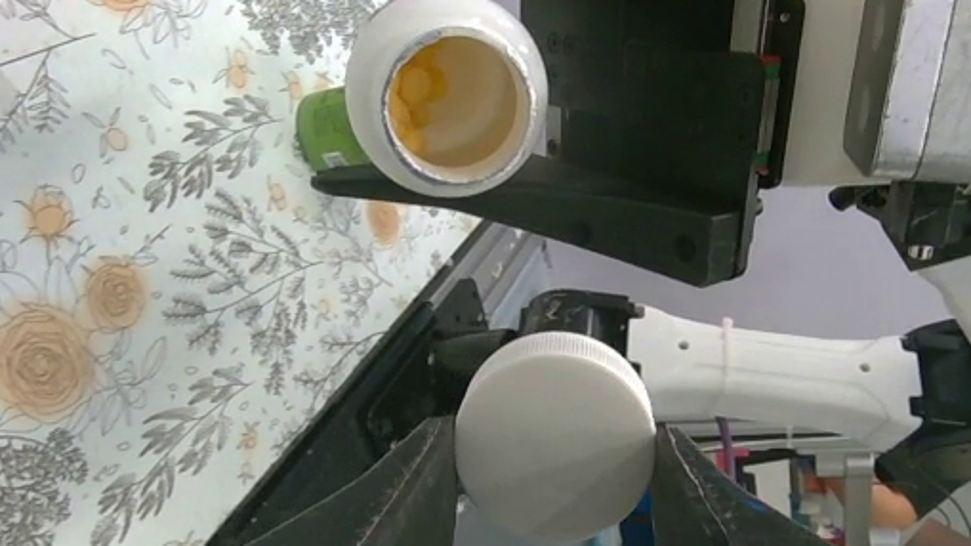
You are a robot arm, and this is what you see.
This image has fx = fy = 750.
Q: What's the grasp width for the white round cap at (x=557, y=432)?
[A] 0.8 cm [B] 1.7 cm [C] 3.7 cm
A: [C] 3.7 cm
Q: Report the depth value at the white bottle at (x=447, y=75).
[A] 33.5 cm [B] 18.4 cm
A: [B] 18.4 cm
